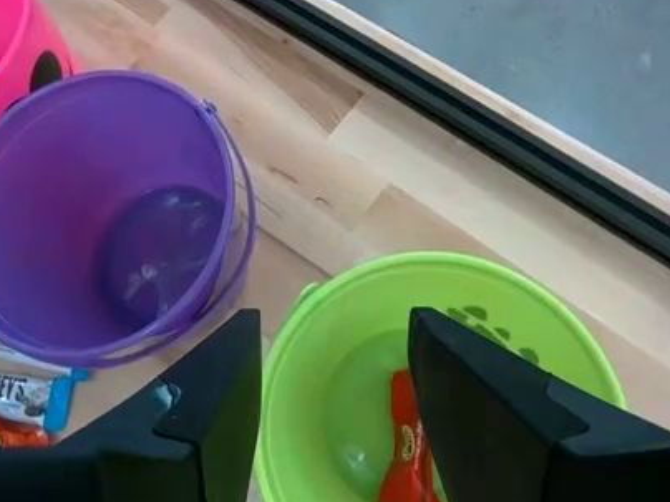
Along the approach axis only, how far from the fingertips to the green basket located at (500, 323) (cm)? Digits only. -> 13.7
Sideways adjustment for the green basket located at (500, 323) (cm)? Digits only. Positive means right. -> +8.8
